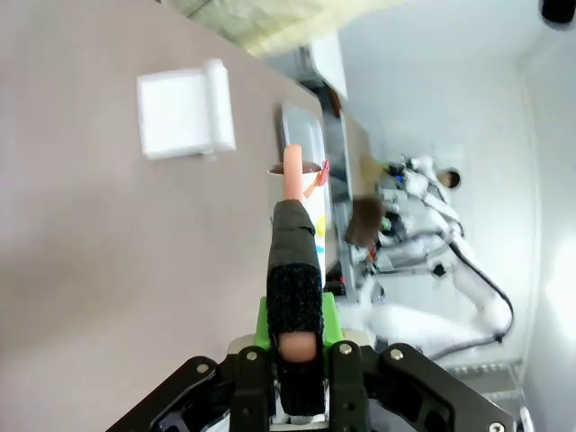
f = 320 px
<question>Looking from the camera, how much further away is the surface at [241, 24] than the surface at [21, 332]?</question>
<answer>Looks like 0.48 metres.</answer>
<question>Not the pixel distance, the real one: how far is the surface at [402, 49] from the surface at [241, 24]?</question>
<answer>3.69 metres</answer>
<question>Give me the depth of the surface at [446, 400].</question>
<answer>0.08 metres, roughly.</answer>
<question>Find the depth of the surface at [402, 49].</question>
<answer>Close to 3.51 metres.</answer>
<question>What is the Euclidean distance between the surface at [550, 254] and the surface at [456, 83]?</question>
<answer>The distance is about 2.45 metres.</answer>
<question>How far from the camera would you say the surface at [496, 31] is?</question>
<answer>The depth is 2.70 metres.</answer>
<question>How far away from the viewer does the surface at [550, 254] sit?</question>
<answer>3.08 metres or so.</answer>
<question>Let me know the depth of the surface at [456, 83].</question>
<answer>Around 3.54 metres.</answer>
